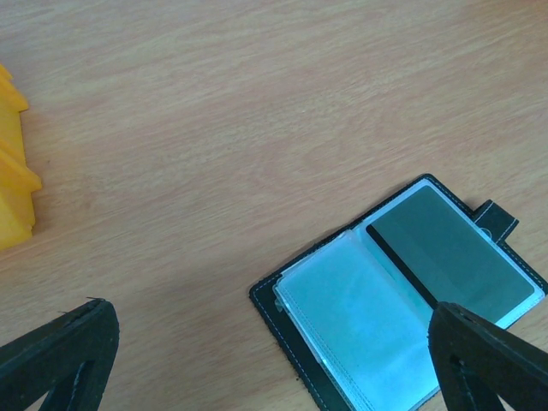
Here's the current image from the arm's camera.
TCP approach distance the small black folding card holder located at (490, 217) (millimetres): 117
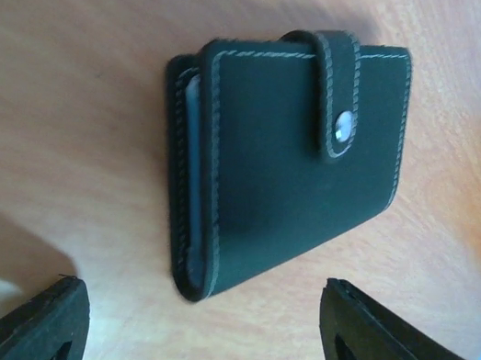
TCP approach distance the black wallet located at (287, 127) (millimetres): 27
